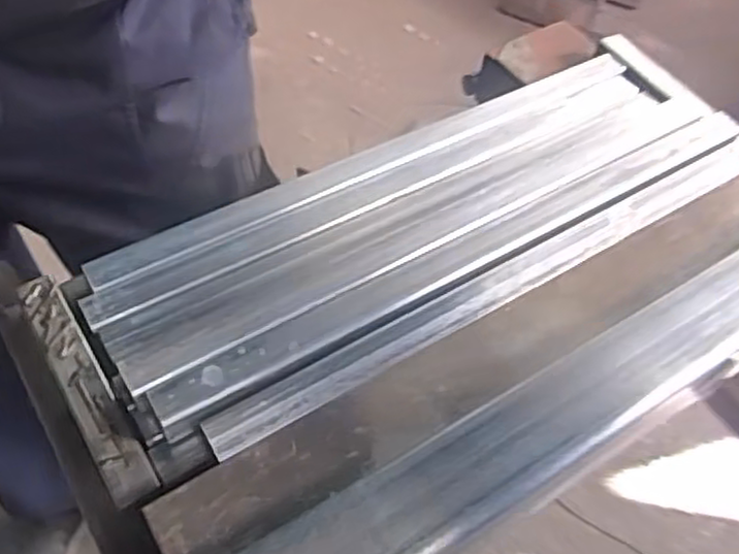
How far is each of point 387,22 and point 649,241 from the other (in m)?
1.75

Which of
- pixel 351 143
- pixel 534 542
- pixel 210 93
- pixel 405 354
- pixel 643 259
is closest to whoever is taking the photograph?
pixel 405 354

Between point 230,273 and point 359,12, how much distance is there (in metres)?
1.78

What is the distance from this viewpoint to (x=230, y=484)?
0.953 feet

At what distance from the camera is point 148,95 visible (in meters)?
0.47

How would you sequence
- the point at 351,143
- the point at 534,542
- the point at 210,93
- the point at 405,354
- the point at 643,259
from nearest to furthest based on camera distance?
1. the point at 405,354
2. the point at 643,259
3. the point at 210,93
4. the point at 534,542
5. the point at 351,143

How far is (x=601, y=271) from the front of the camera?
38.0 centimetres

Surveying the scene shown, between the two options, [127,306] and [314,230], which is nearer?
[127,306]

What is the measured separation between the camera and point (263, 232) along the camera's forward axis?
401mm

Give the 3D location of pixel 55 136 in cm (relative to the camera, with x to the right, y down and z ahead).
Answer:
(-19.8, -8.8, 46.3)

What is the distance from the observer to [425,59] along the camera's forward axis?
190.1 centimetres

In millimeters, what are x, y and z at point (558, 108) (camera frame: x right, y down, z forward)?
(125, -111, 490)

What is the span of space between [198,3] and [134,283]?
0.19 m

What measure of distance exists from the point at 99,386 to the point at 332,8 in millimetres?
1814

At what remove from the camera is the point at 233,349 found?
1.076 feet

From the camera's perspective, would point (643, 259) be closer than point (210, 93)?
Yes

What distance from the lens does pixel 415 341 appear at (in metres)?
0.34

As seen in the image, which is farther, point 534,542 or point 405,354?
point 534,542

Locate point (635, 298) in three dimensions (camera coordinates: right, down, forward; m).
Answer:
(0.131, 0.011, 0.367)

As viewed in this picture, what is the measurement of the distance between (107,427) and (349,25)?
70.32 inches

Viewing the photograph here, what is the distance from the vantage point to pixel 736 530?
4.138 ft

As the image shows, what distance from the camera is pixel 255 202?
41.8cm

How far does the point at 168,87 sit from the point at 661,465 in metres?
0.97
